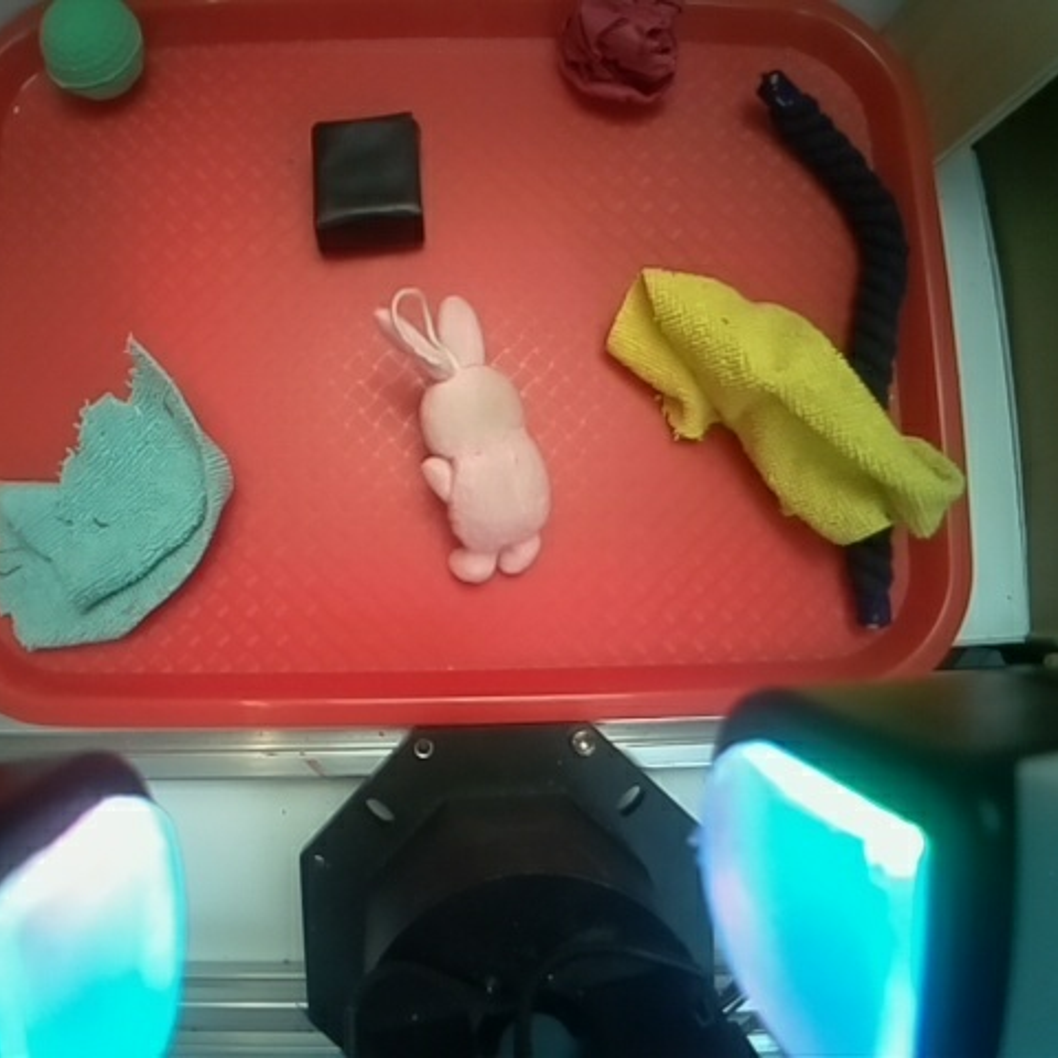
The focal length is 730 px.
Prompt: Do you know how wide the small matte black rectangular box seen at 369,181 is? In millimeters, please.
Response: It's about 40 mm across.

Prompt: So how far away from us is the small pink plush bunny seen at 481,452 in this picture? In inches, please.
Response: 9.8 in, roughly.

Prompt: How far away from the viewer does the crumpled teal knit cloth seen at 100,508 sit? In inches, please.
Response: The depth is 10.6 in.

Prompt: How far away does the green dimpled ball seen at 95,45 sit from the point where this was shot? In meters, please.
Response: Somewhere near 0.270 m.

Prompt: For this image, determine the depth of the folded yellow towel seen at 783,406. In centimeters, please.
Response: The camera is 24.6 cm from the folded yellow towel seen at 783,406.

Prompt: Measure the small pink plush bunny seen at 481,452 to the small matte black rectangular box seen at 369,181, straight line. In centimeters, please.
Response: approx 11.5 cm

